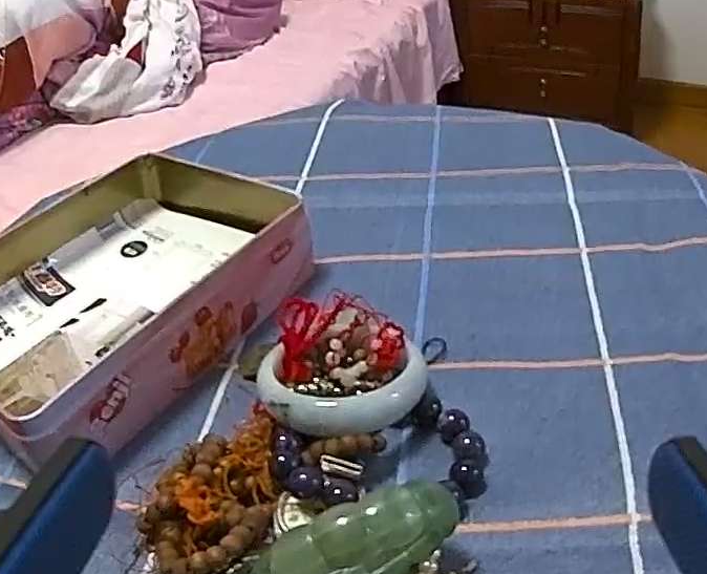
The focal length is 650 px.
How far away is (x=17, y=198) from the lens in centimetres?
81.3

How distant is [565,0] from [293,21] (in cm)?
71.6

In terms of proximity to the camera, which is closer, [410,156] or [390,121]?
[410,156]

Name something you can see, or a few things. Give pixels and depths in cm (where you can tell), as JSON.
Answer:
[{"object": "purple bead bracelet", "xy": [466, 453]}, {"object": "green carved stone", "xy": [364, 545], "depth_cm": 18.2}, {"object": "pale bowl", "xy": [343, 383]}]

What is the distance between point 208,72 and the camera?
45.74 inches

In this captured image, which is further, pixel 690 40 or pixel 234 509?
pixel 690 40

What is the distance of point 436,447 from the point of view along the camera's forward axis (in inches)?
10.34

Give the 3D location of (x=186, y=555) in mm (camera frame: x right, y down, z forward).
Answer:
(-59, 95, 208)

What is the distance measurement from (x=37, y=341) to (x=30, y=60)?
0.832 m

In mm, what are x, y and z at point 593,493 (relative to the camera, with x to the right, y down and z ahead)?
(92, 81, 229)

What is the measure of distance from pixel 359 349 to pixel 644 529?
14.7 centimetres

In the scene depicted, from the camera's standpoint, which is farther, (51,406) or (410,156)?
(410,156)

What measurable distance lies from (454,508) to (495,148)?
31.9 cm

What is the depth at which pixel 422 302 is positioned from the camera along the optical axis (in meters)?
0.339

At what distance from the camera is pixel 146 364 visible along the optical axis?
0.276 metres

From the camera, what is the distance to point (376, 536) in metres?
0.182

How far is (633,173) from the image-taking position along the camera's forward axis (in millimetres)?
405

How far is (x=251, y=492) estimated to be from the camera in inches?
9.40
